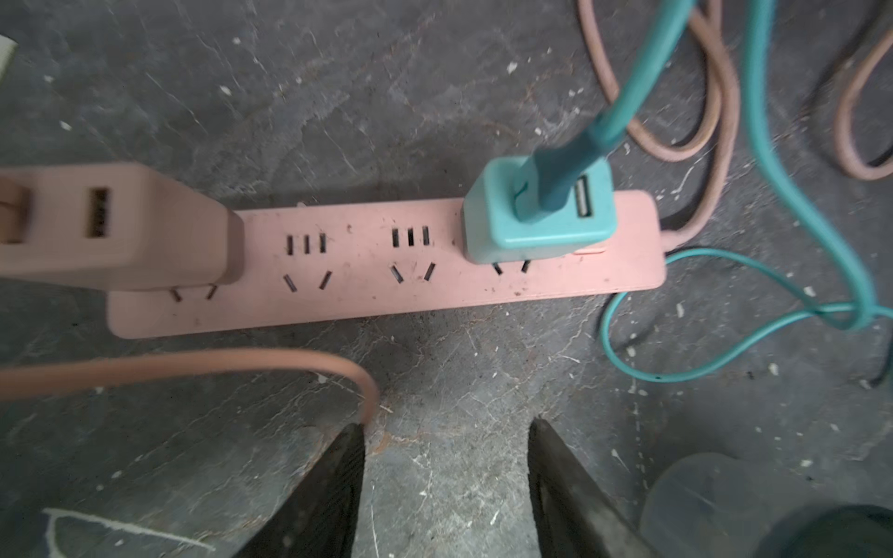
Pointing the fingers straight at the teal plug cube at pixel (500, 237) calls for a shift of 16 millimeters right and 55 millimeters up.
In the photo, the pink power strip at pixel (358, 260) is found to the left of the gripper.
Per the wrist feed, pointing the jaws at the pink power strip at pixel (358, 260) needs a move up.
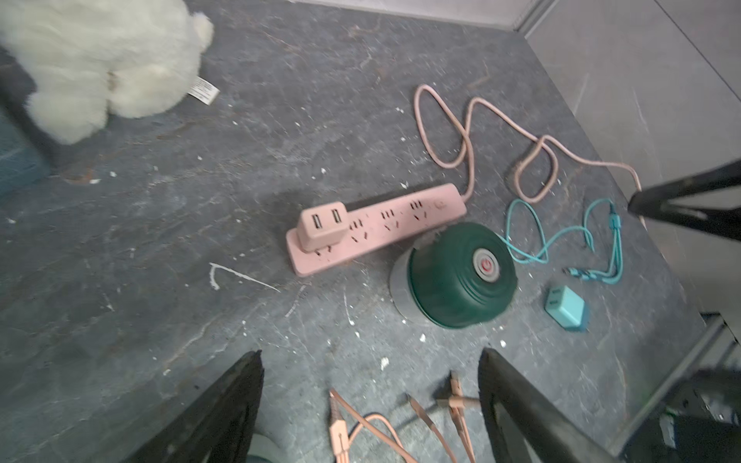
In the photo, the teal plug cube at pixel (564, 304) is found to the right of the gripper.
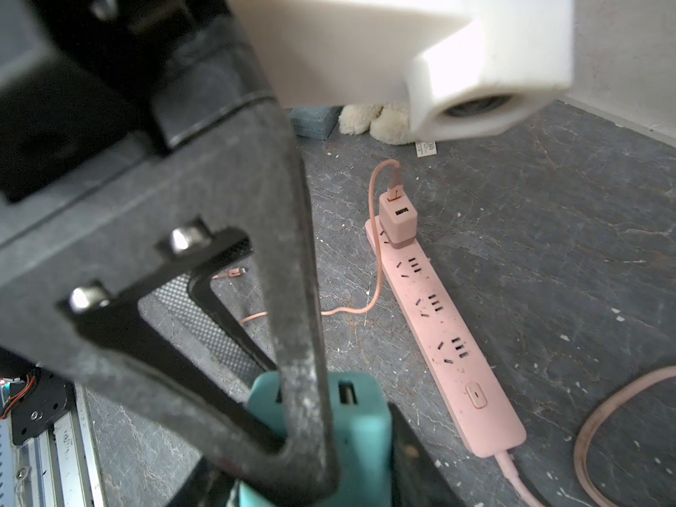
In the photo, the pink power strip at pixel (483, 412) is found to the right of the gripper.
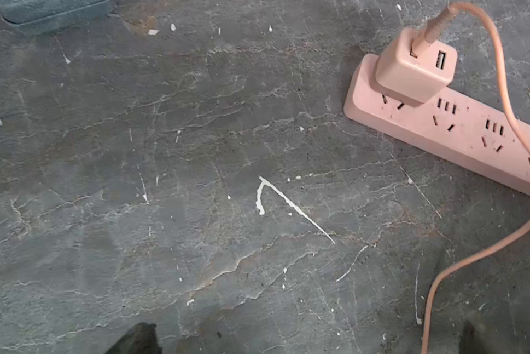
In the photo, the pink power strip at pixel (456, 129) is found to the right of the gripper.
